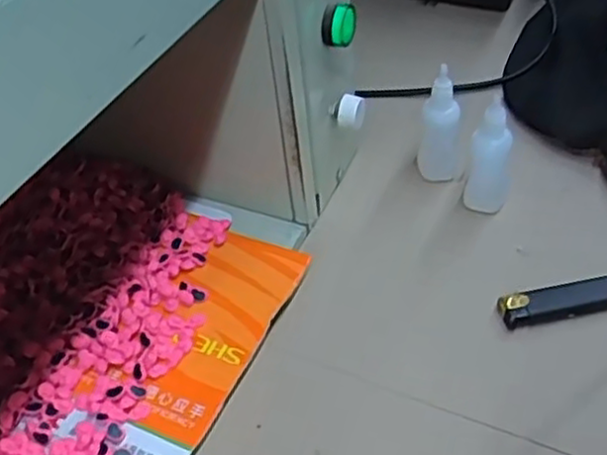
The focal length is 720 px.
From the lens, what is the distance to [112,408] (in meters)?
0.427

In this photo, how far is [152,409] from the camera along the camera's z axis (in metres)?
0.430

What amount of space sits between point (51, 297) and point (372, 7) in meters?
0.510

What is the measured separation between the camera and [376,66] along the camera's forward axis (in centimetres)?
85.5

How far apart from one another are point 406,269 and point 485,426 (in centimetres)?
13.2

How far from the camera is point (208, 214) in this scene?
1.817 ft

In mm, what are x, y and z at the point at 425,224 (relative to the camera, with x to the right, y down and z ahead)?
(95, -3, 562)

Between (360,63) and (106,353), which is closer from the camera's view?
(106,353)

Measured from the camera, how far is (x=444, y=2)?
2.583ft

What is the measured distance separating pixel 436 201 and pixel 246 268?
17.3cm

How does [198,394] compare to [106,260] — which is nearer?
[198,394]

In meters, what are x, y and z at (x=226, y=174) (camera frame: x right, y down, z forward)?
(-0.058, -0.040, 0.545)

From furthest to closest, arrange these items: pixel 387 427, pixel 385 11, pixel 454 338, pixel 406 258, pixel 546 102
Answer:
pixel 385 11 > pixel 546 102 > pixel 406 258 > pixel 454 338 > pixel 387 427

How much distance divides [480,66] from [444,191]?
1.078 feet

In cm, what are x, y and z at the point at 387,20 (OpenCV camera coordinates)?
(9.3, -22.9, 79.7)

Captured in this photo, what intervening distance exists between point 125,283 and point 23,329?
0.069 metres

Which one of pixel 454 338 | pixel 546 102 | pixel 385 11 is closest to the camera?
pixel 454 338

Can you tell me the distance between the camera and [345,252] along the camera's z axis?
0.526 metres

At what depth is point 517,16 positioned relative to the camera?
784 millimetres

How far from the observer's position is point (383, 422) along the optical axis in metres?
0.431

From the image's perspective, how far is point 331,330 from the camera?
47.2 cm

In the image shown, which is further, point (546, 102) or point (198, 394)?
point (546, 102)
